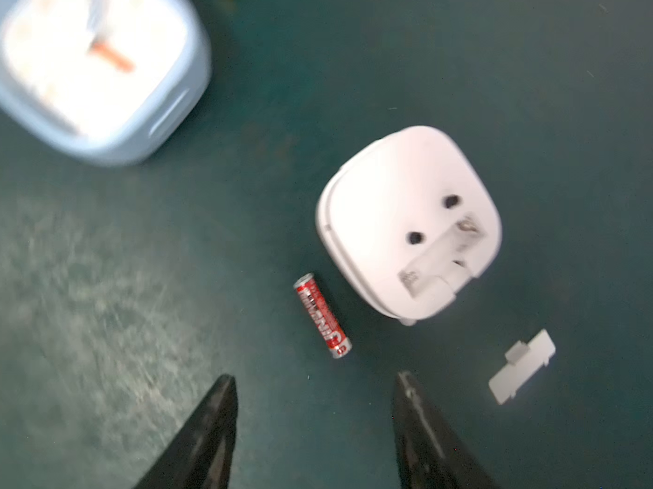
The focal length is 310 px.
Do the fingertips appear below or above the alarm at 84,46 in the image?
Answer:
Below.
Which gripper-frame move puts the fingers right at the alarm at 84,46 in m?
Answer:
0.112 metres left, 0.089 metres up and 0.111 metres forward.
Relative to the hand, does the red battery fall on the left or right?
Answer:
Right.
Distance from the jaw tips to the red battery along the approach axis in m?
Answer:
About 0.081 metres.
